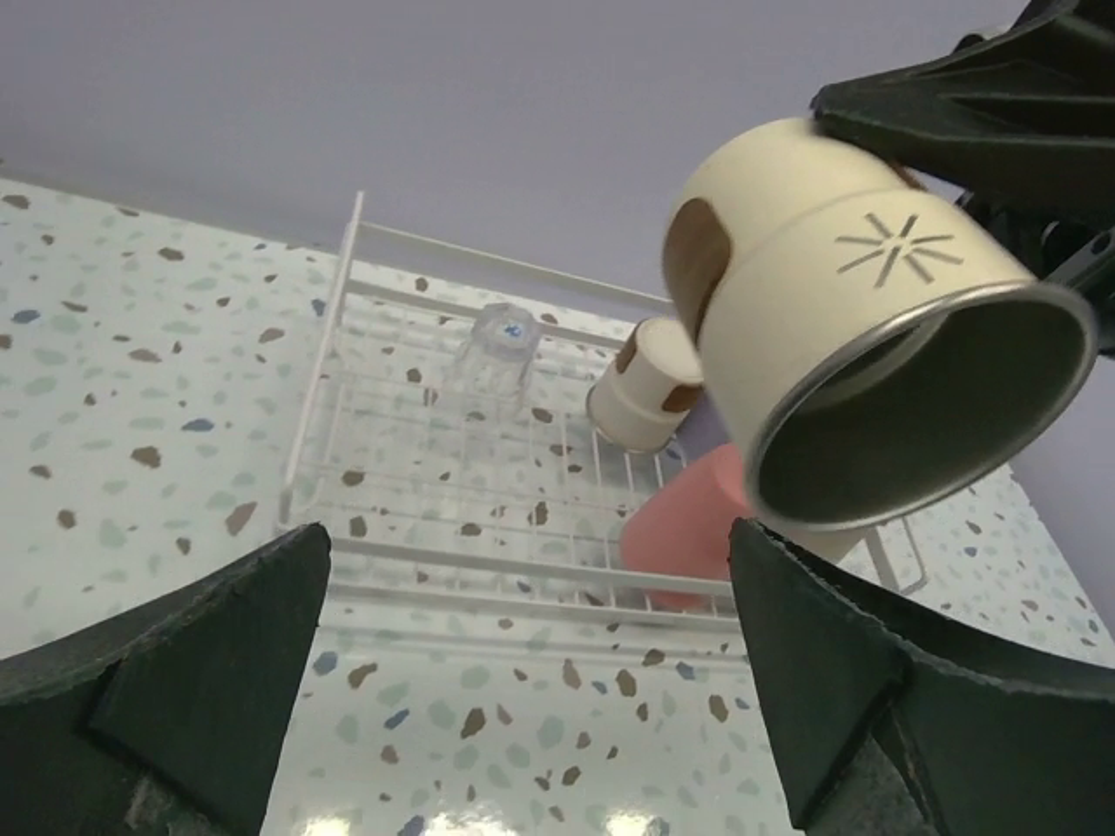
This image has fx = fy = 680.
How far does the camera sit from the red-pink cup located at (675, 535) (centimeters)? 42.8
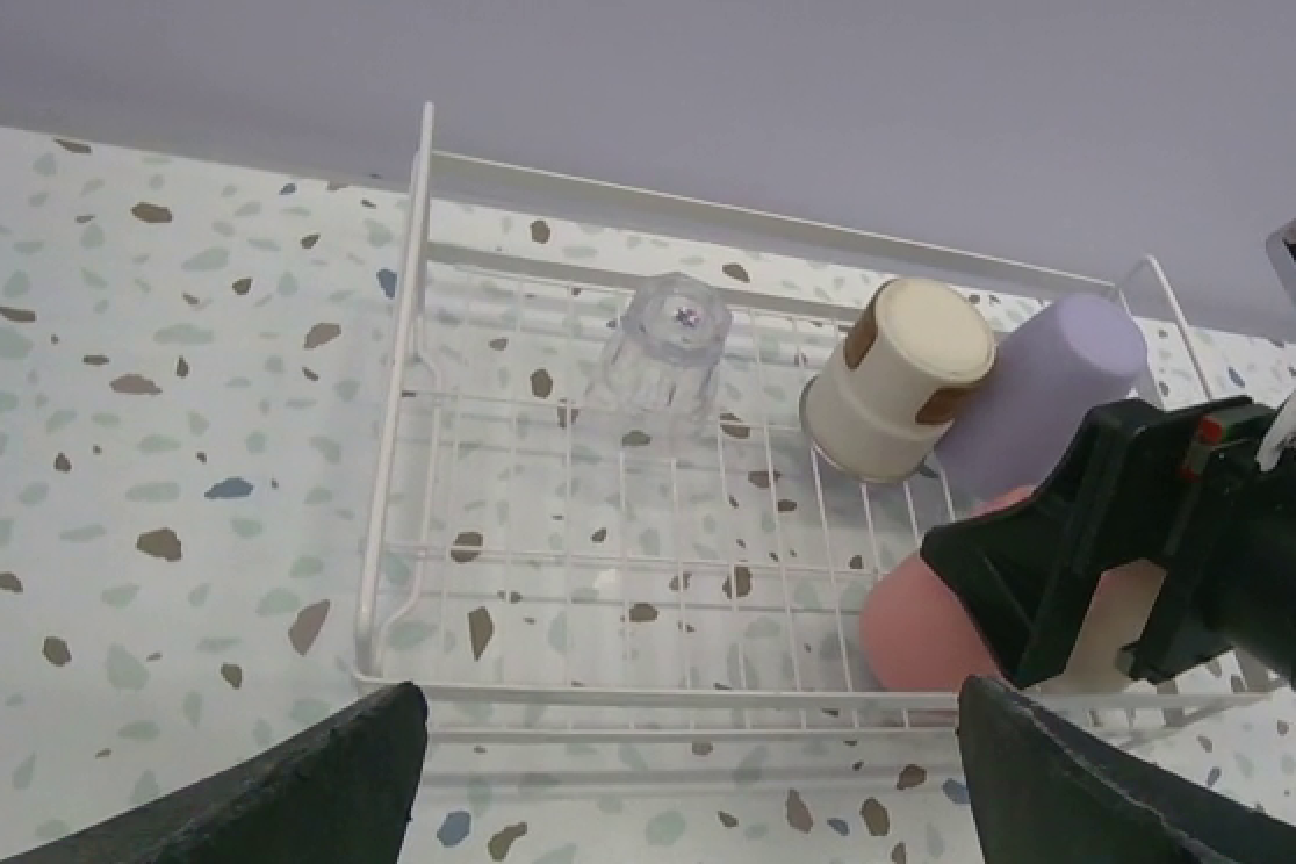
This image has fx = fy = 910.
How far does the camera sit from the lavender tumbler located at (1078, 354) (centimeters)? 42.9
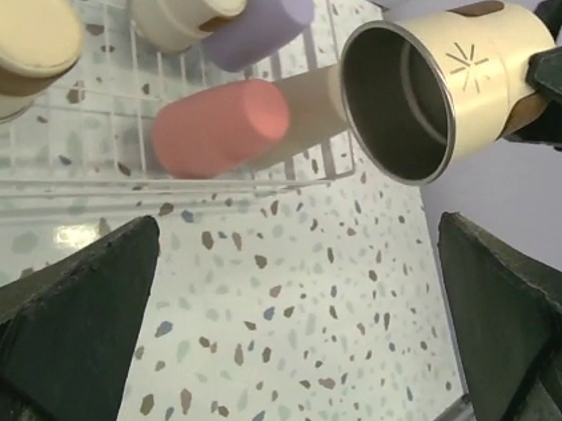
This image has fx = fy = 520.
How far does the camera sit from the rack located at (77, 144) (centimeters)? 44.7
